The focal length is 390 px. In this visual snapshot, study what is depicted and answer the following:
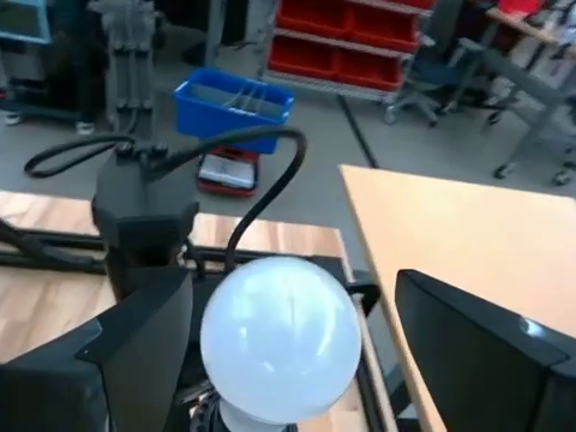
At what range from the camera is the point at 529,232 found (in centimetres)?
99.9

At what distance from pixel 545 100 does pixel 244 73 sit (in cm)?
230.8

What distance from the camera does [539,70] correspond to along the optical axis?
309.6 cm

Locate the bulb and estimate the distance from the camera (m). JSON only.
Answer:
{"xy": [281, 342], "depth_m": 0.149}

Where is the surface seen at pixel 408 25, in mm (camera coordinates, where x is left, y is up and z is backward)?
(-965, 1537, -3212)

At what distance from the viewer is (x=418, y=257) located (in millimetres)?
823

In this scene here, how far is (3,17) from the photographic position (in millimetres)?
1867

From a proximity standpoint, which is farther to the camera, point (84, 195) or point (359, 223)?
point (84, 195)

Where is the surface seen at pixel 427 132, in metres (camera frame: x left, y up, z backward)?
(-1.222, 0.736, -3.526)

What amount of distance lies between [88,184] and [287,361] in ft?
6.996

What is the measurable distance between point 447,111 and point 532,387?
4175 mm

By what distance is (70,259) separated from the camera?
0.601 m

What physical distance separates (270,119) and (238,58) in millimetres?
2013

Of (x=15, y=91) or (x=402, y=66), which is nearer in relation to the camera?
(x=15, y=91)

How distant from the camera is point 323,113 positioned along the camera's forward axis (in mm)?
3364

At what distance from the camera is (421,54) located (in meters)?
3.587

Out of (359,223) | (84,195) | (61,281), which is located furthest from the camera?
(84,195)

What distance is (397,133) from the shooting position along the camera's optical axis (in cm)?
337.7
